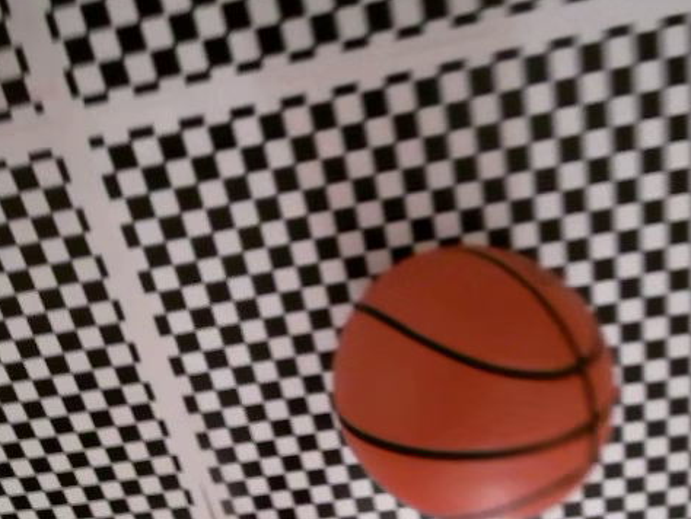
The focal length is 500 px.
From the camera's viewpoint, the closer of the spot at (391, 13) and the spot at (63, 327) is the spot at (391, 13).
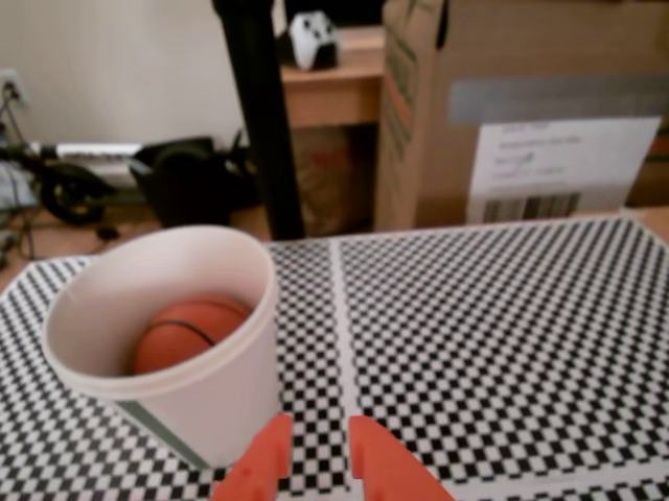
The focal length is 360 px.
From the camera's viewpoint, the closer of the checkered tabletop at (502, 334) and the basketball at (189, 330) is the basketball.
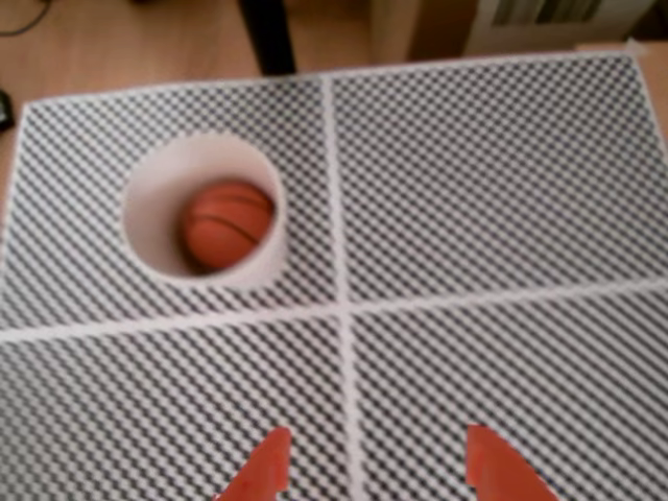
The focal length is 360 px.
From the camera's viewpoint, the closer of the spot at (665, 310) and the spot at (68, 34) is the spot at (665, 310).
